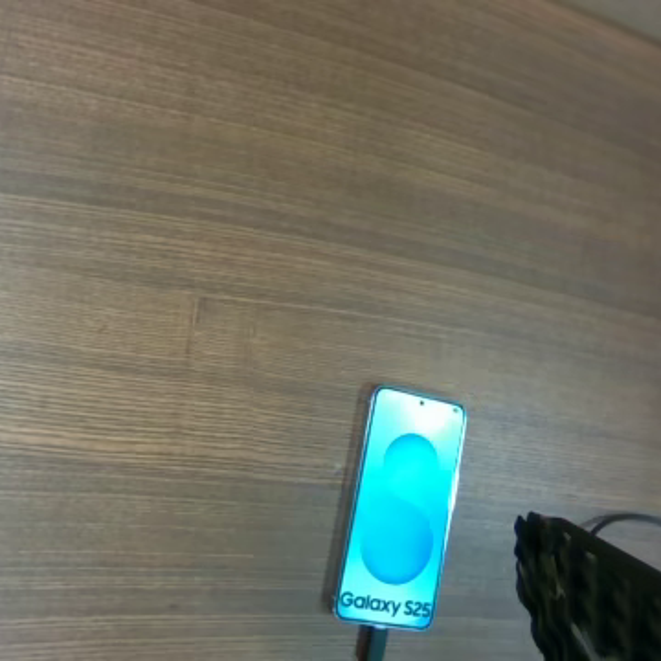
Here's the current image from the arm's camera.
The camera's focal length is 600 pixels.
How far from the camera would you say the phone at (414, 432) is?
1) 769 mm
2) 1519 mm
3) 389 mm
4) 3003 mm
3
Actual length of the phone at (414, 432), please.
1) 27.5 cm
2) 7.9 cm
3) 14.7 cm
3
